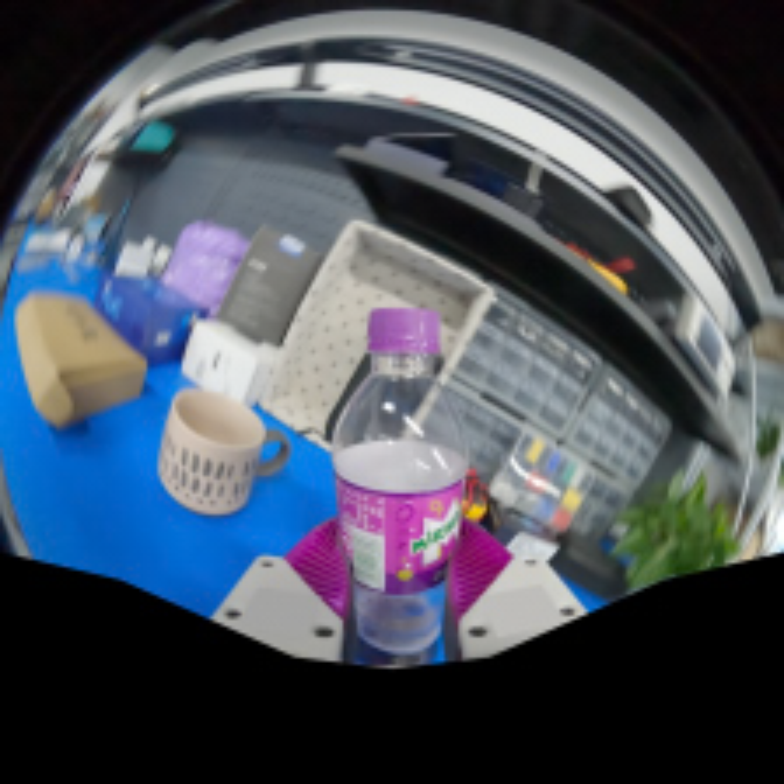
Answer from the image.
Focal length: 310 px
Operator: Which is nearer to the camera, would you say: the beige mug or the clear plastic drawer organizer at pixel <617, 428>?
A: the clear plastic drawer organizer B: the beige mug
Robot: B
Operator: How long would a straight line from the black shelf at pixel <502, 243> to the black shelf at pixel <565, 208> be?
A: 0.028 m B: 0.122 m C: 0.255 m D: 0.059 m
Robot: C
